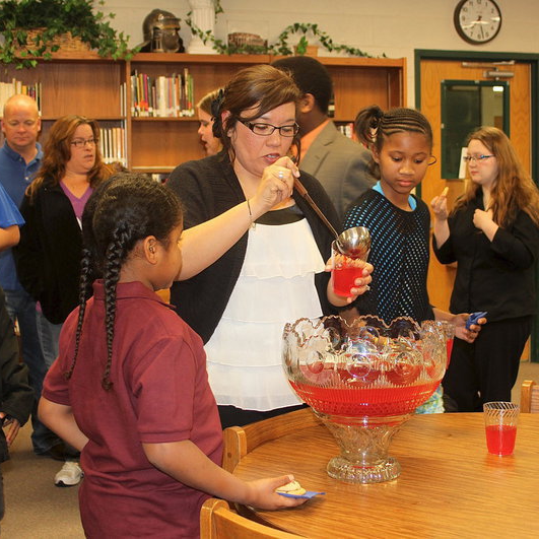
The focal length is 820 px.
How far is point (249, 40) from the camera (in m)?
5.56
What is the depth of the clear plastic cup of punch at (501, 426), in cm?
161.2
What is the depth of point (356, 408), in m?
1.46
